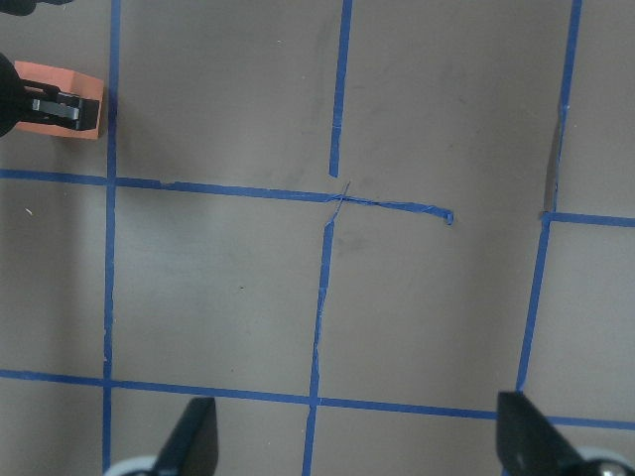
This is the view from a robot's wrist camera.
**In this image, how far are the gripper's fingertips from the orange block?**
42.4 cm

